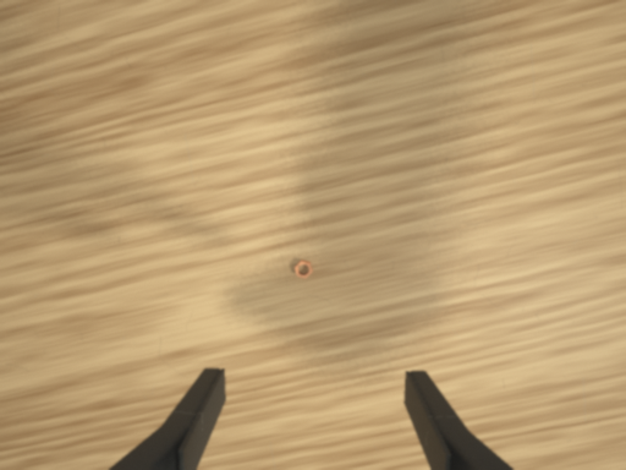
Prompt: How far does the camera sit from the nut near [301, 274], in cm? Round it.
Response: 20 cm

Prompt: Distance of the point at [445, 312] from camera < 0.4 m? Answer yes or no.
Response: yes

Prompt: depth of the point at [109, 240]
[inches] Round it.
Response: 8 in

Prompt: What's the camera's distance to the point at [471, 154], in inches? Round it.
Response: 8 in

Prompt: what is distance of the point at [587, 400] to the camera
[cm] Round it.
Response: 21 cm

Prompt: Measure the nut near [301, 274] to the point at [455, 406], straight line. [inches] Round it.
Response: 5 in

